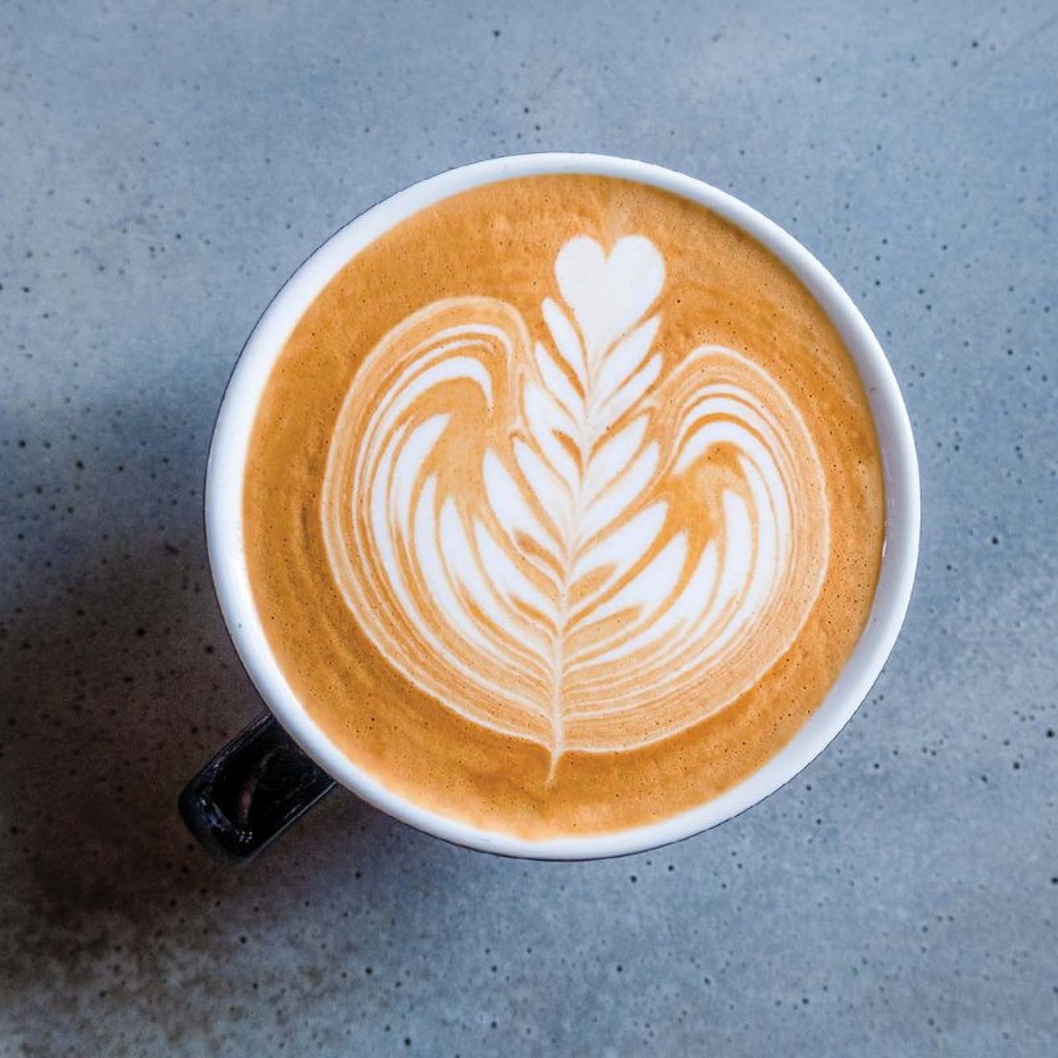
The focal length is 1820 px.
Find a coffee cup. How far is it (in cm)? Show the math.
Position in the image: (312, 751)
Endpoints: (180, 804), (878, 344)
Size in pixels = √((878 - 180)² + (804 - 344)²) = 836 px
Physical size ≈ 11.7 cm
Distance from the camera = focal length × physical size / size in pixels = 1820 × 11.7 / 836 = 25.5 cm
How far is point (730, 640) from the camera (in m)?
0.255
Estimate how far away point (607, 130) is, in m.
0.302
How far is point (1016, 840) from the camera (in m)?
0.303
